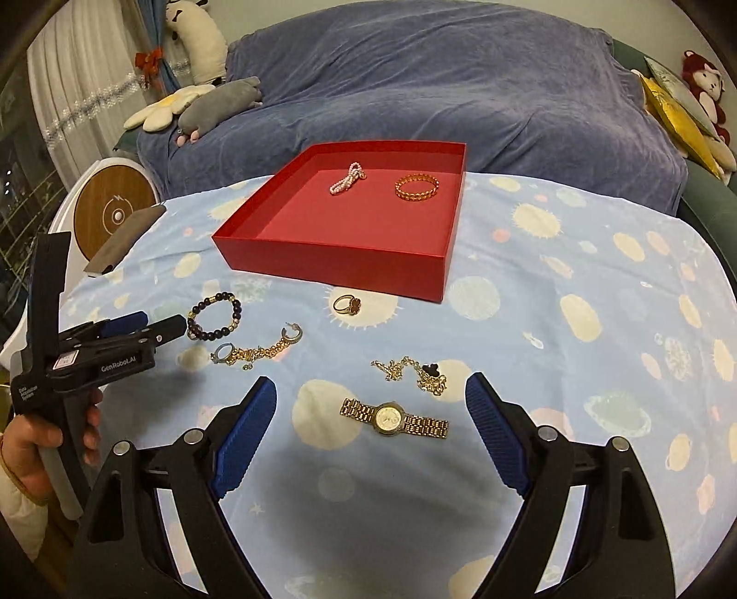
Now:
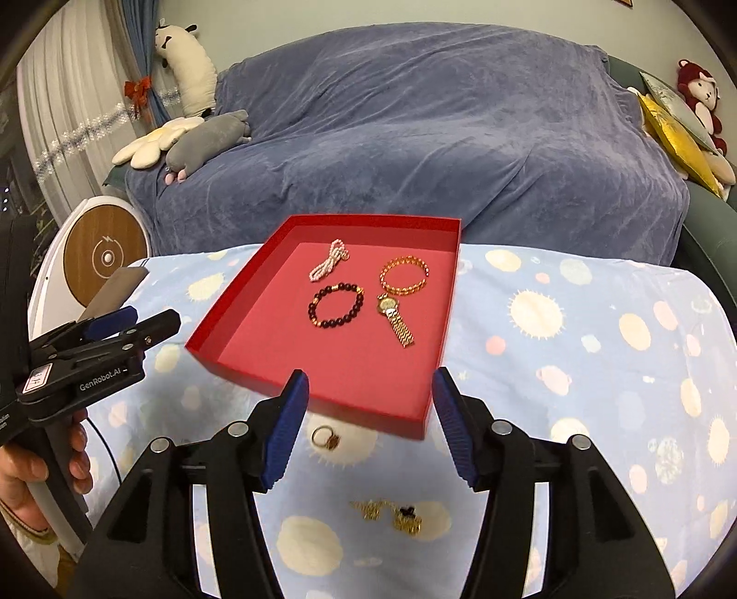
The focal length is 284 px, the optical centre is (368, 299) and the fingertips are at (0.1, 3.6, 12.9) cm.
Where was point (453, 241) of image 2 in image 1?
[460, 162]
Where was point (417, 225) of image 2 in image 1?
[427, 149]
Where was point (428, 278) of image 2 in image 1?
[438, 189]
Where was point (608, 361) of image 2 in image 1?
[605, 262]
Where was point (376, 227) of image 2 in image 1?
[390, 152]
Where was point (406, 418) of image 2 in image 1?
[428, 256]
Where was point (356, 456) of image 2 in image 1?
[377, 318]
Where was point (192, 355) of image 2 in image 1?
[219, 246]
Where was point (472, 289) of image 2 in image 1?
[478, 199]
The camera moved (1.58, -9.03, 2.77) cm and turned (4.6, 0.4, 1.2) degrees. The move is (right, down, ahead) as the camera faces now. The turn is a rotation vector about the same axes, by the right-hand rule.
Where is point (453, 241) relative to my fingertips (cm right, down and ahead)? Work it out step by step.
Same point in image 1: (460, 162)
Lens distortion: too large to triangulate
Depth ≈ 33.1 cm
Right of the camera ≈ 10.4 cm
Down from the camera ≈ -7.1 cm
From the fingertips = (right, down, depth) - fingertips = (10.4, -7.1, 33.1) - (0.1, 3.6, 12.9) = (10.3, -10.7, 20.2) cm
Between the fingers? no
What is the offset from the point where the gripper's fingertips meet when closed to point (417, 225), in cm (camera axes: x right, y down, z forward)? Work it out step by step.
Same point in image 1: (427, 149)
Lens distortion: too large to triangulate
Depth ≈ 33.7 cm
Right of the camera ≈ 6.0 cm
Down from the camera ≈ -9.1 cm
From the fingertips = (right, down, depth) - fingertips = (6.0, -9.1, 33.7) - (0.1, 3.6, 12.9) = (5.9, -12.7, 20.8) cm
Between the fingers? no
